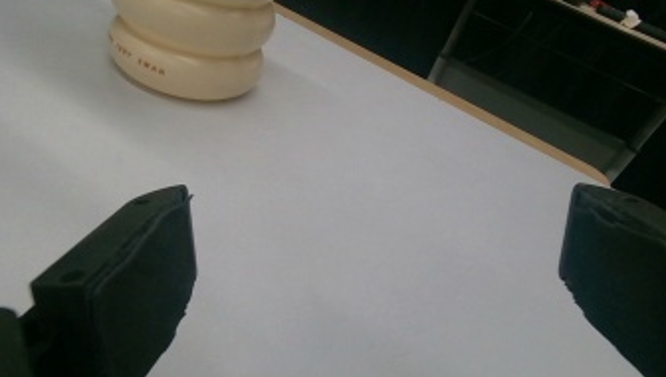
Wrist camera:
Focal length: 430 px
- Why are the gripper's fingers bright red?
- They aren't red; they're dark, nearly black.
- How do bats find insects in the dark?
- Many bats use echolocation, making calls and listening for the echoes.
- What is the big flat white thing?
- A tabletop
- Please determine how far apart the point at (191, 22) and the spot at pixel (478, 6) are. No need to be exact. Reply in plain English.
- Roughly 162 centimetres.
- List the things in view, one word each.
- gripper, table, rings
